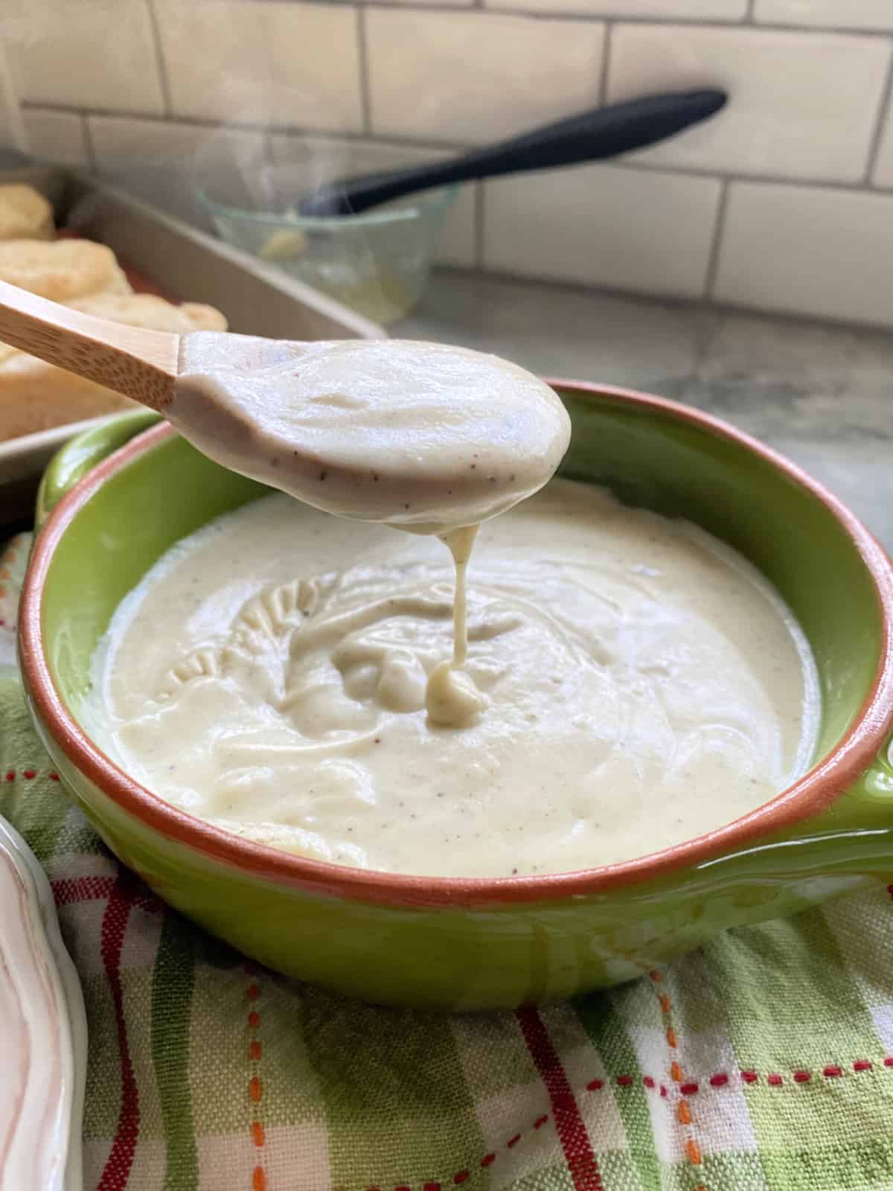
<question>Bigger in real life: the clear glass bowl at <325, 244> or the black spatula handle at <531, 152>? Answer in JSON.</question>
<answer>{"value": "black spatula handle"}</answer>
